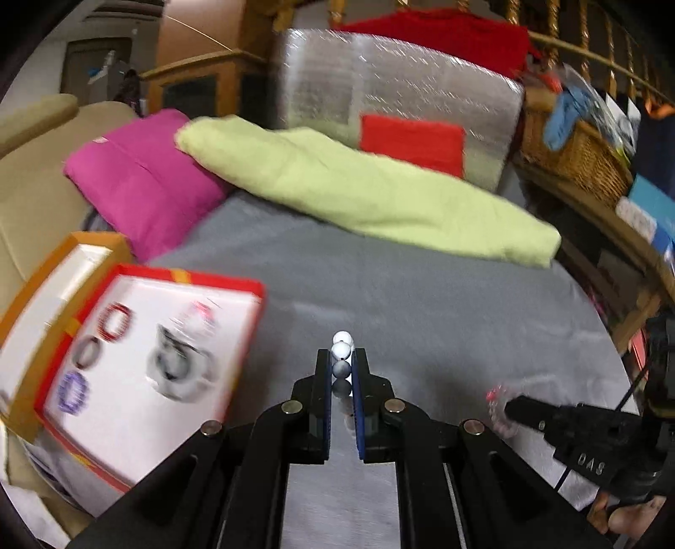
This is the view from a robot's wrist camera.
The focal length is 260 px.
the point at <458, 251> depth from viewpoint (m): 0.47
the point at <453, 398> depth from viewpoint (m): 0.24
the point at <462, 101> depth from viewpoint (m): 0.71
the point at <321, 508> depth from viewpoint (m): 0.15
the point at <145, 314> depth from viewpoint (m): 0.27
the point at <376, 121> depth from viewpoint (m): 0.80
